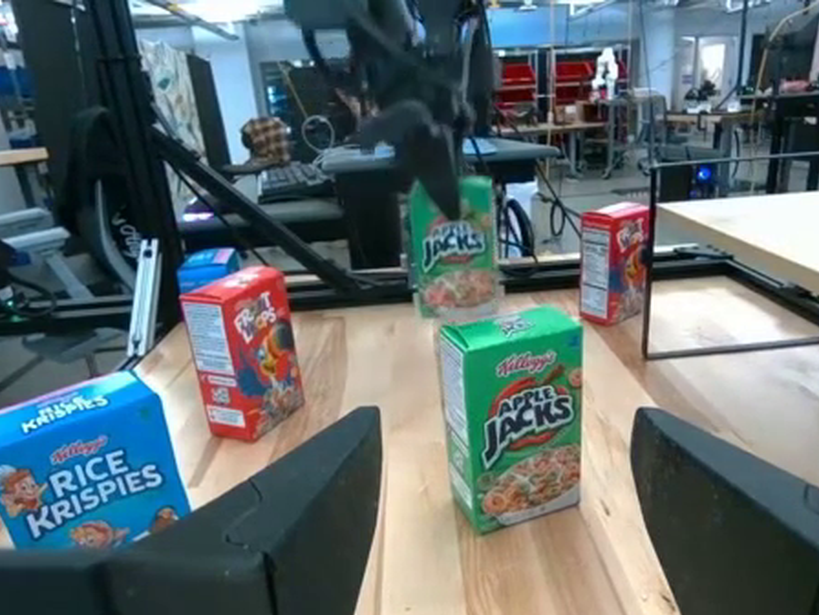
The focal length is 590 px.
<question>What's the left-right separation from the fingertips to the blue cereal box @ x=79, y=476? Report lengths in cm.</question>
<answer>Left 18.2 centimetres</answer>
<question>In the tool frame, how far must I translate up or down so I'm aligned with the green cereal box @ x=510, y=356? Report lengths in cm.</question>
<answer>Down 6.6 centimetres</answer>
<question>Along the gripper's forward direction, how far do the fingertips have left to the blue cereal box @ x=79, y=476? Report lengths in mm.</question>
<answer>132 millimetres</answer>
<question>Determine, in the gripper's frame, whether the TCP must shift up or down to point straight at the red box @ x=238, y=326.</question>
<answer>Down</answer>
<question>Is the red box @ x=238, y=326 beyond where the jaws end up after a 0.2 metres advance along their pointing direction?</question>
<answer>Yes</answer>
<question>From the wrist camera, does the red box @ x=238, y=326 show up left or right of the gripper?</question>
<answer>Left</answer>
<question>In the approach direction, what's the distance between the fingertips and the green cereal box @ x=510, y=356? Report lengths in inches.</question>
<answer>7.8 inches</answer>
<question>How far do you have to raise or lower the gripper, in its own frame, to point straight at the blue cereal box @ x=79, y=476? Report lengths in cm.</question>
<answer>Down 9.9 centimetres</answer>
